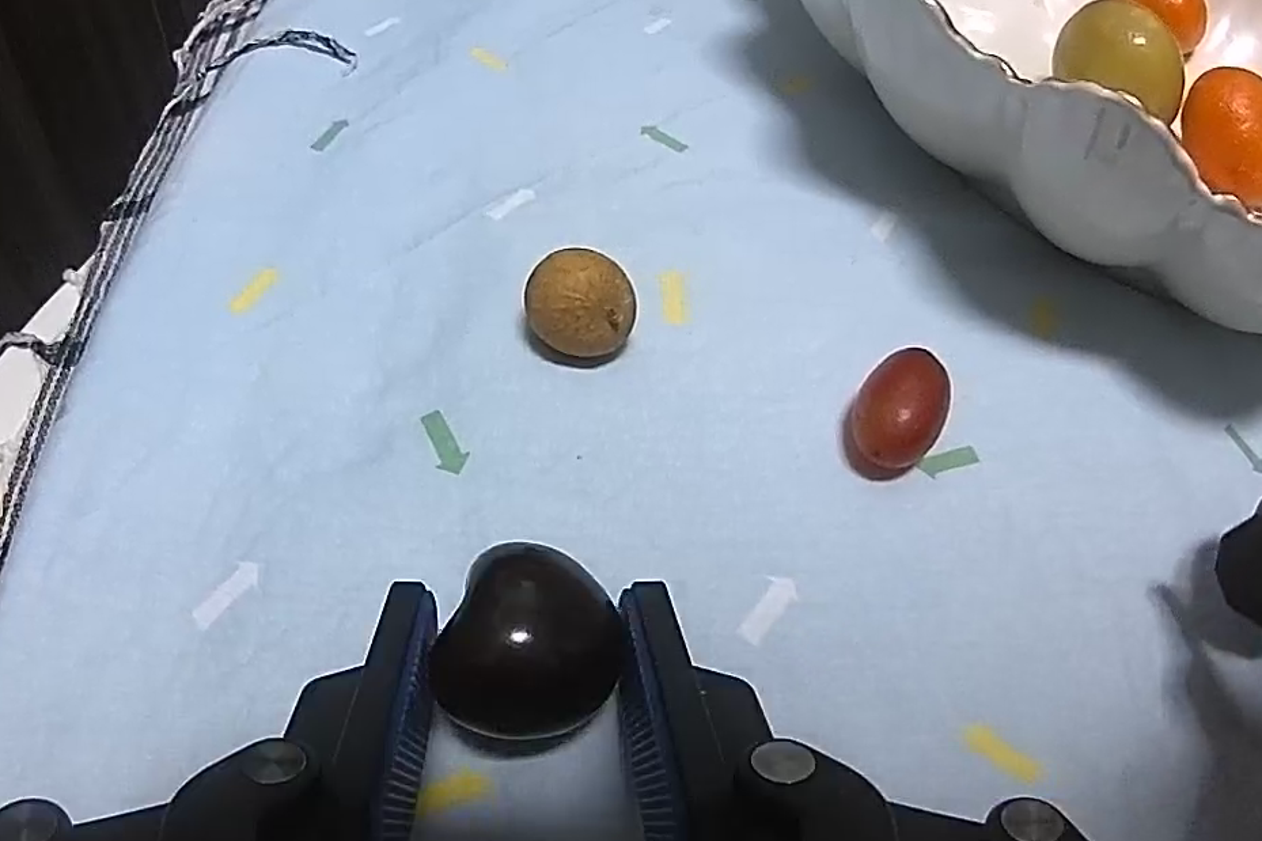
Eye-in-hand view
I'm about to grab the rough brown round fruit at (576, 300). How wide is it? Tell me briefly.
The estimated width of the rough brown round fruit at (576, 300) is 2 centimetres.
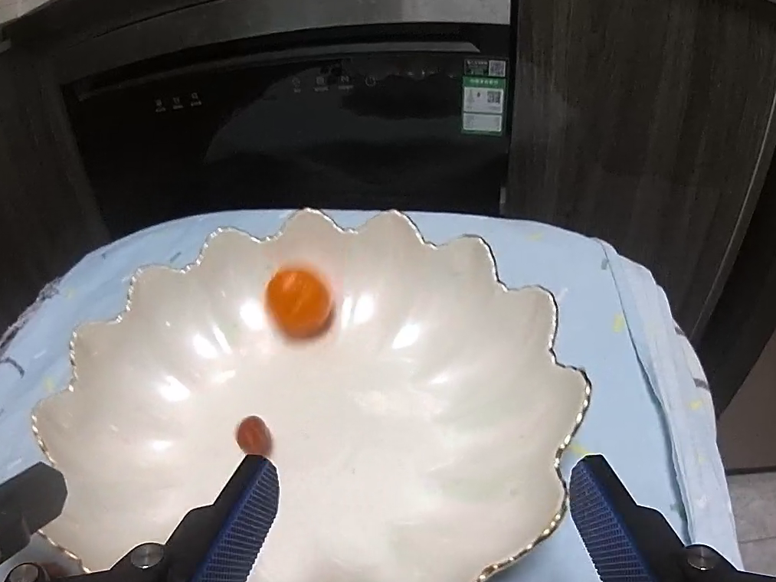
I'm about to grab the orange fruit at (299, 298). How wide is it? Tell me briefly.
The estimated width of the orange fruit at (299, 298) is 4 centimetres.
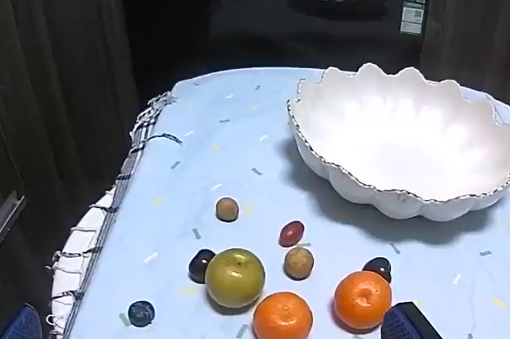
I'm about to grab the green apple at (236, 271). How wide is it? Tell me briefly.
The estimated width of the green apple at (236, 271) is 5 centimetres.
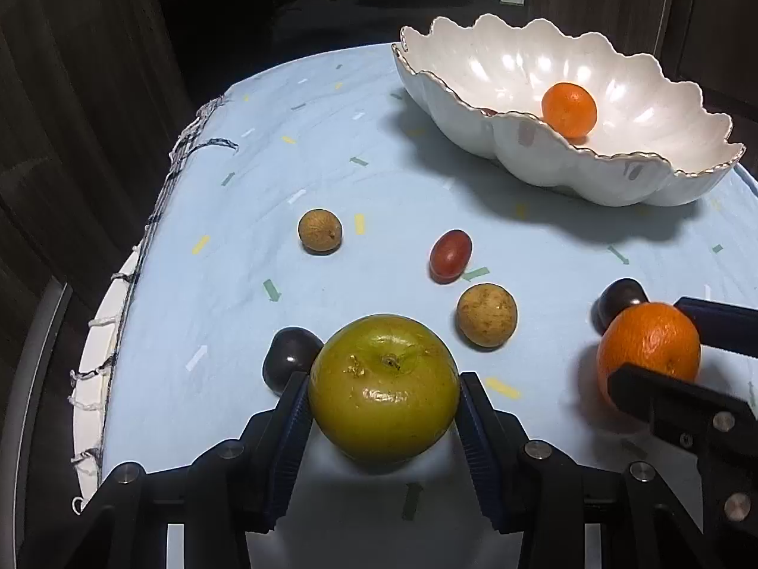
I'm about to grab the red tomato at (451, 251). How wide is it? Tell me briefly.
The estimated width of the red tomato at (451, 251) is 2 centimetres.
